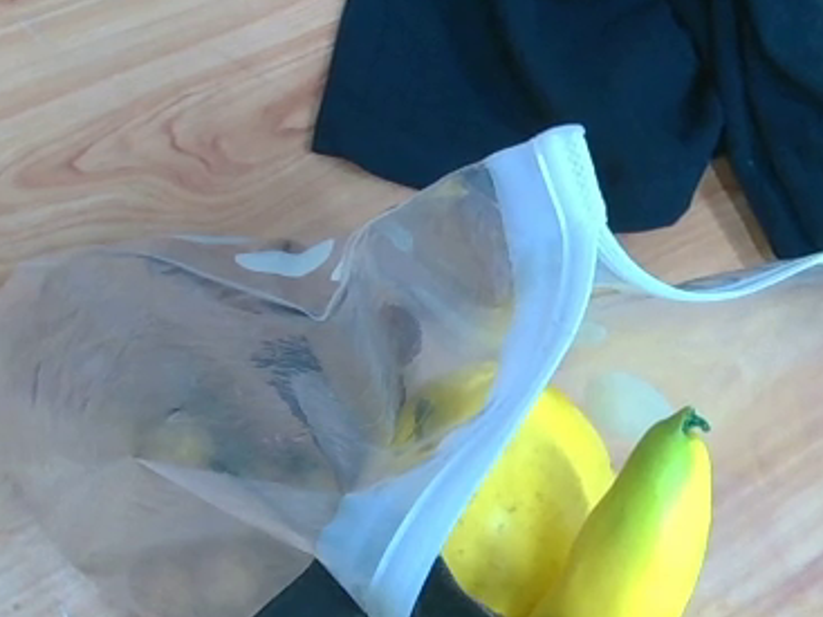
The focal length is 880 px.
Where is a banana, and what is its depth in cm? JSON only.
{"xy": [624, 591], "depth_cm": 19.3}
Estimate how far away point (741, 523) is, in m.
0.418
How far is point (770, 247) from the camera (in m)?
0.404
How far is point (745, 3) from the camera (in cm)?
36.1
